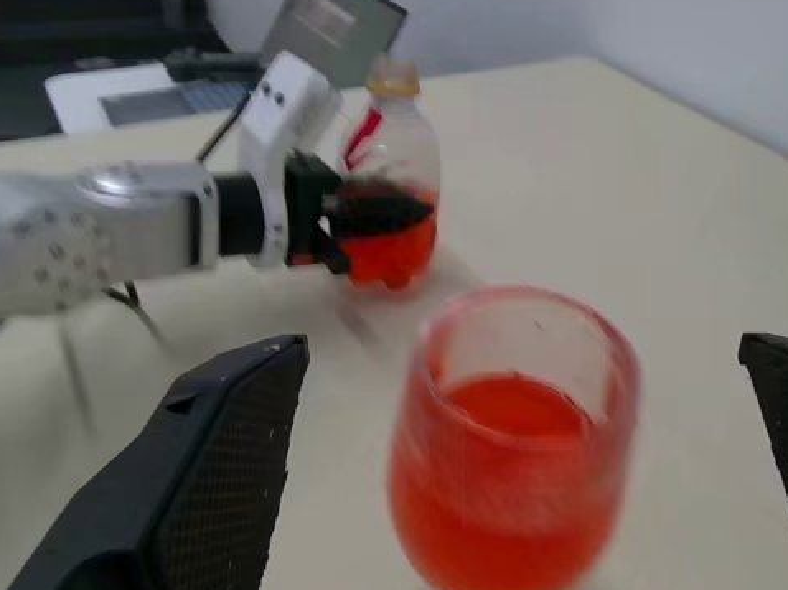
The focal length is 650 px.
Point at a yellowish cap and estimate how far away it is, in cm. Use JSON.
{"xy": [394, 78], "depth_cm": 39.7}
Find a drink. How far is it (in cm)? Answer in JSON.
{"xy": [505, 538], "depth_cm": 16.6}
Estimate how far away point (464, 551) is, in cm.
17.2
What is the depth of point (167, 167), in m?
0.352
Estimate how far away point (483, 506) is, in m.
0.164
